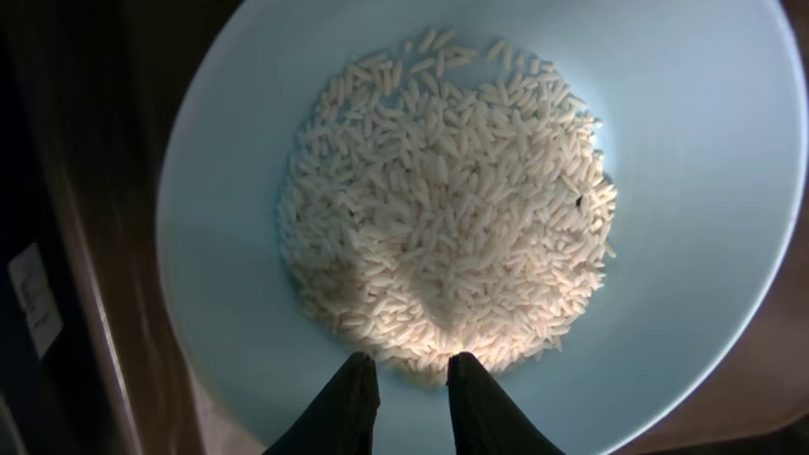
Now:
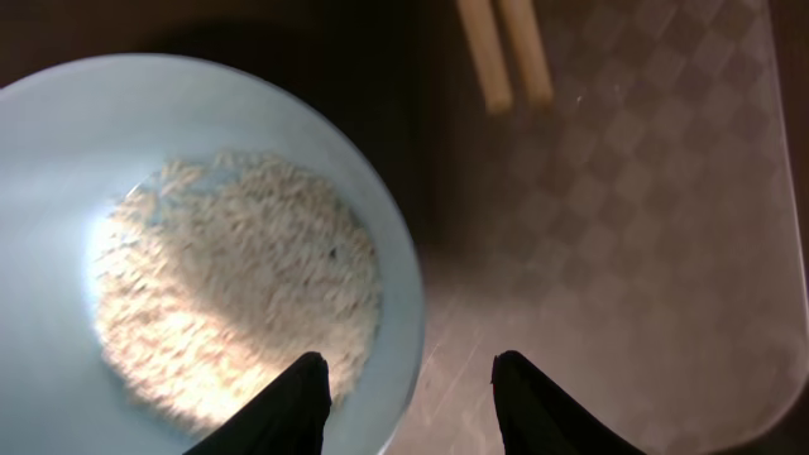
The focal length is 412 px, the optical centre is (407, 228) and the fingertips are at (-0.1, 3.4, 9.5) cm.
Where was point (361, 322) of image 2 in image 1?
[584, 283]
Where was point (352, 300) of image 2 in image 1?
[583, 257]
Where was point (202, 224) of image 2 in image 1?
[455, 126]
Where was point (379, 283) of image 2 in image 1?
[606, 246]
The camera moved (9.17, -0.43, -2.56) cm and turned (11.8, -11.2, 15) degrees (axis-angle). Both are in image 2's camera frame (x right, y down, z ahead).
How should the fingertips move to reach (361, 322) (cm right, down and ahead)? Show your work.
Match in image 1: (584, 283)
Lens distortion: small
With the camera's turn undone = (584, 283) rotated by (-11.8, 11.2, -15) degrees = (721, 316)
Parallax in x = 721 − 361 = 360 px
Pixels from centre = 721 − 407 = 314 px
Depth = (focal length × move right − pixels from centre × move ahead) ÷ parallax = (412 × 9.17 − 314 × (-2.56)) ÷ 360 = (3778.04 − (-803.84)) ÷ 360 = 4581.88 ÷ 360 = 12.7 cm
Right of the camera = (x − centre x) × depth ÷ focal length = (361 − 407) × 12.7 ÷ 412 = -1.4 cm
Down from the camera = (y − centre y) × depth ÷ focal length = (322 − 228) × 12.7 ÷ 412 = 2.9 cm
Offset = (right, down, depth) − fingertips = (-1.4, 2.9, 12.7) − (-0.1, 3.4, 9.5) = (-1.3, -0.5, 3.2) cm
Between the fingers? no
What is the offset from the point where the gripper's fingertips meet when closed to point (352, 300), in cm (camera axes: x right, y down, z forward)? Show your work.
Match in image 1: (583, 257)
Lens distortion: small
With the camera's turn undone = (583, 257) rotated by (-11.8, 11.2, -15) degrees = (708, 287)
Parallax in x = 708 − 352 = 356 px
Pixels from centre = 708 − 407 = 301 px
Depth = (focal length × move right − pixels from centre × move ahead) ÷ parallax = (412 × 9.17 − 301 × (-2.56)) ÷ 356 = (3778.04 − (-770.56)) ÷ 356 = 4548.6 ÷ 356 = 12.8 cm
Right of the camera = (x − centre x) × depth ÷ focal length = (352 − 407) × 12.8 ÷ 412 = -1.7 cm
Down from the camera = (y − centre y) × depth ÷ focal length = (300 − 228) × 12.8 ÷ 412 = 2.2 cm
Offset = (right, down, depth) − fingertips = (-1.7, 2.2, 12.8) − (-0.1, 3.4, 9.5) = (-1.6, -1.2, 3.3) cm
Between the fingers? no
